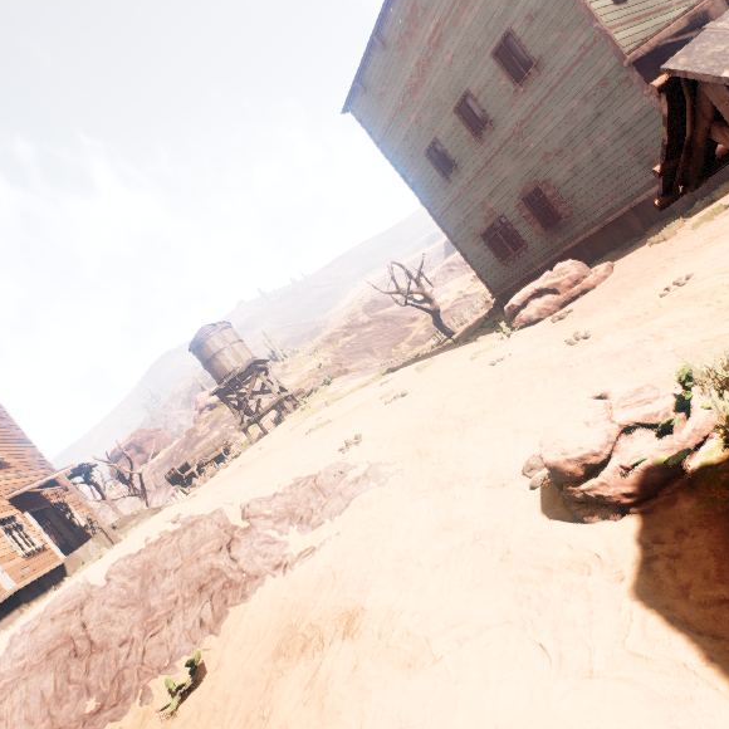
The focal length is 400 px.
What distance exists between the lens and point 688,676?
76.0 inches

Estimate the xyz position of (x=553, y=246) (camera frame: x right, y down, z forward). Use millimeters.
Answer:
(6707, -4147, 14159)

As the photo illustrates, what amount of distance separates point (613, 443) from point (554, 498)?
0.96 m

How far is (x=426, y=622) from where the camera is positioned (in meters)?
3.56

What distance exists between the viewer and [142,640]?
7.11 meters

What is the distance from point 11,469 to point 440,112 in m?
21.9

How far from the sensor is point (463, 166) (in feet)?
49.0

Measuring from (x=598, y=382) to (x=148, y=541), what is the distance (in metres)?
9.26

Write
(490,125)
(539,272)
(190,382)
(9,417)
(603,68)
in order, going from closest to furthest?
(603,68), (490,125), (539,272), (9,417), (190,382)

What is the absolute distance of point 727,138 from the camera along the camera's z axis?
69.7 inches

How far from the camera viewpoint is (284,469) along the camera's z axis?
384 inches

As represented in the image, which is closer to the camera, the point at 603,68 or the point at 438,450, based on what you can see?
the point at 438,450

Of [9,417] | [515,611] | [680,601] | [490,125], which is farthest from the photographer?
[9,417]

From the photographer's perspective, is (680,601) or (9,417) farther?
(9,417)

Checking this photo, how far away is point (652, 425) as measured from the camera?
3.25 metres

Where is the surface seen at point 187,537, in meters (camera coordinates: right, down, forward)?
(-3.67, 3.61, 8.42)

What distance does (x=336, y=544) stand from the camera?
22.2ft

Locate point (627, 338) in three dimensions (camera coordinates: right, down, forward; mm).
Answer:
(4101, -395, 6184)

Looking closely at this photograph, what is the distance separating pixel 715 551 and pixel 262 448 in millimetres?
17943

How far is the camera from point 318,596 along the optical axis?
559 centimetres

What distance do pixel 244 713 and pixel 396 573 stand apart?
7.08 ft

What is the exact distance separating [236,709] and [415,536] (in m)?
2.77

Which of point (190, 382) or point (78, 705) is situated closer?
point (78, 705)
